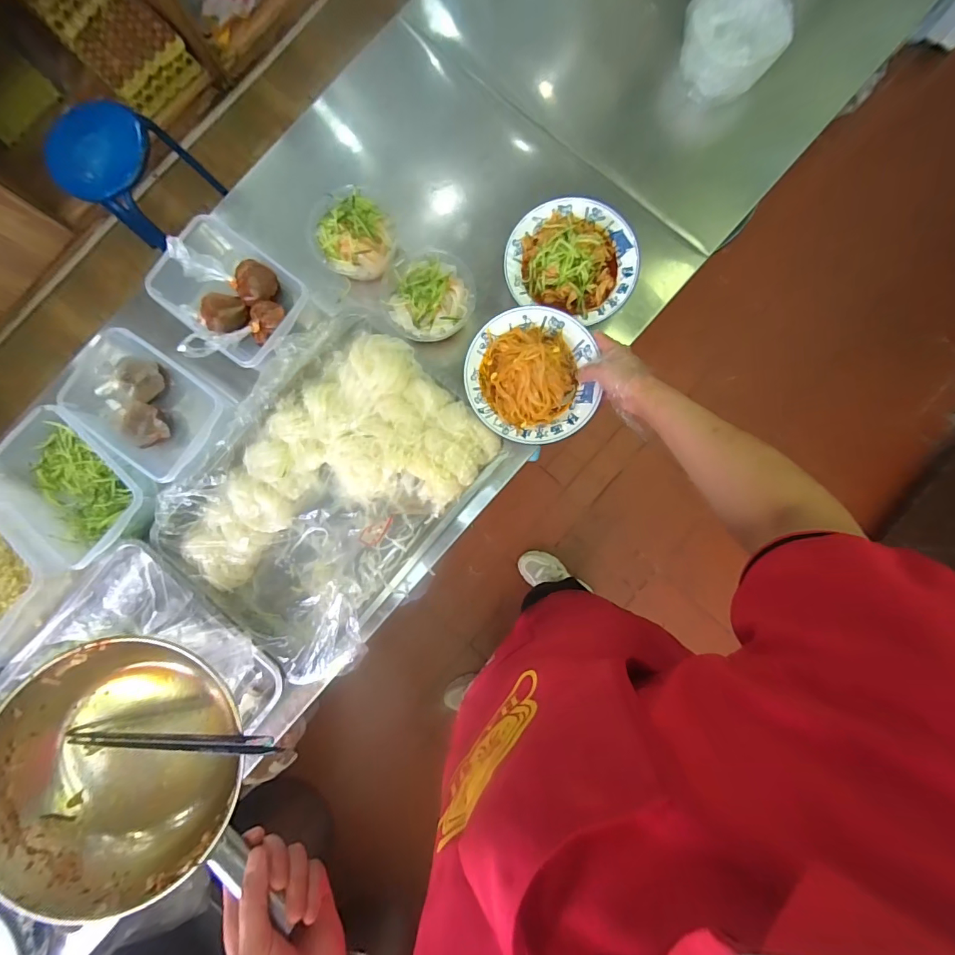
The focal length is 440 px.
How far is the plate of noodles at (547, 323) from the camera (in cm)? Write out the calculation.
Edge pixels: (534, 305), (534, 446)
Physical span ≈ 20.2 cm
Apparent span = 446 − 305 = 141 px
Distance = focal length × physical span / apparent span = 440 × 20.2 / 141 = 63.0 cm
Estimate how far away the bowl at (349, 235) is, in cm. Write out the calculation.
Edge pixels: (354, 188), (354, 280)
Physical span ≈ 14.4 cm
Apparent span = 280 − 188 = 92 px
Distance = focal length × physical span / apparent span = 440 × 14.4 / 92 = 68.9 cm
